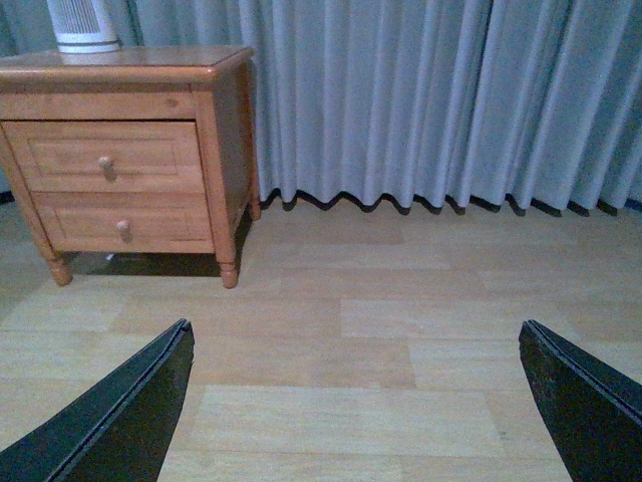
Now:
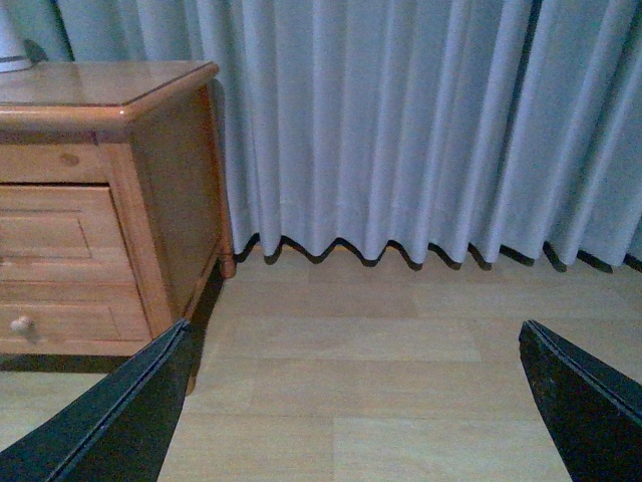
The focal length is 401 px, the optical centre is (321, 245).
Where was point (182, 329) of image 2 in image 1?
on the gripper
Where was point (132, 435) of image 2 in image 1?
on the gripper
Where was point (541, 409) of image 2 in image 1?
on the gripper
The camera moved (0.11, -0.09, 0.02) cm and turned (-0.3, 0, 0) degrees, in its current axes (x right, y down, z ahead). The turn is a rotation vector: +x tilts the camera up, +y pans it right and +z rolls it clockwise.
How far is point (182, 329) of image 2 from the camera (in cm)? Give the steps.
In image 1: it moves with the camera, so can't triangulate
Depth by eye ≈ 9.4 cm
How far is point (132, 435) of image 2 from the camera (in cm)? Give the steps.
In image 1: it moves with the camera, so can't triangulate
Depth by eye ≈ 7.5 cm
